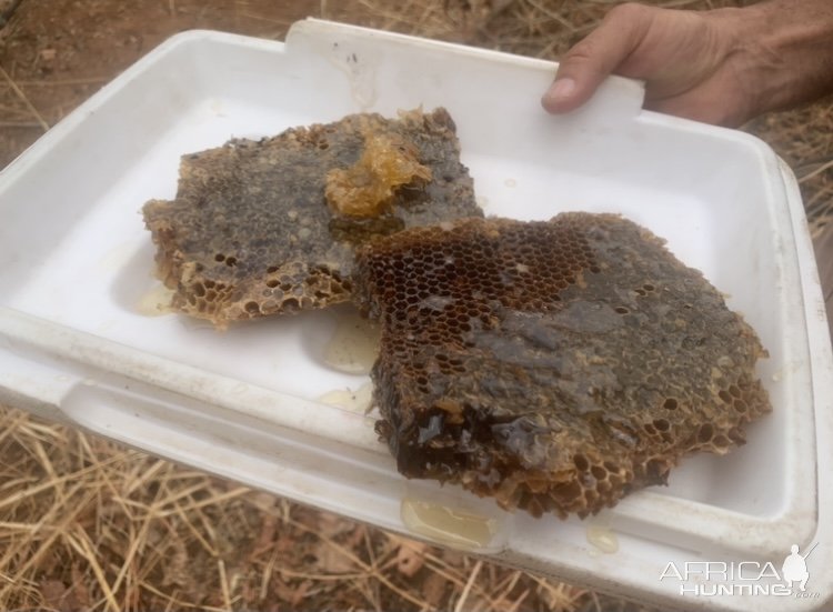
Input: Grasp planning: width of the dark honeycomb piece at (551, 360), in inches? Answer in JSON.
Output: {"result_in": 6.9}
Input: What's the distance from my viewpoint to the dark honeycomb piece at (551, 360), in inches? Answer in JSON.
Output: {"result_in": 17.9}
